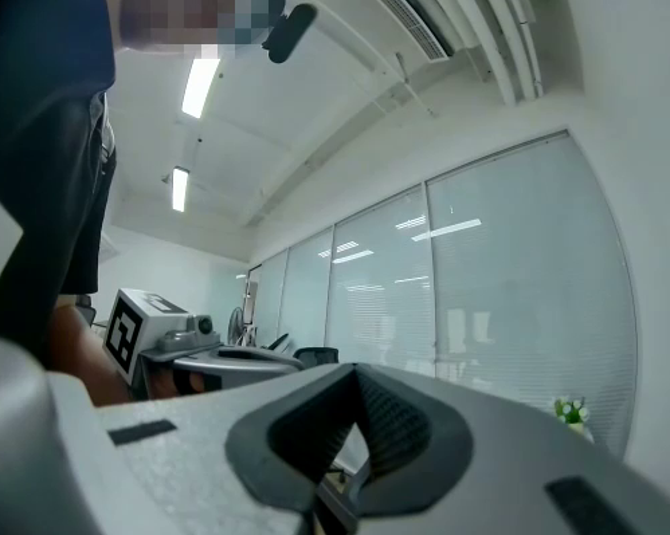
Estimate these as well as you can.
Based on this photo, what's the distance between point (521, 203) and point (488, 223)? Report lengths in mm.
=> about 238 mm
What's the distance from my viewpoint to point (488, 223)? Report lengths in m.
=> about 1.001 m
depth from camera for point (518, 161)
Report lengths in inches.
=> about 34.0 in
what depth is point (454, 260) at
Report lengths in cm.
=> about 114.2 cm
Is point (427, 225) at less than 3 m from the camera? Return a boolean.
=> true
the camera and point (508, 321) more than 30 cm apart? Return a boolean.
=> true
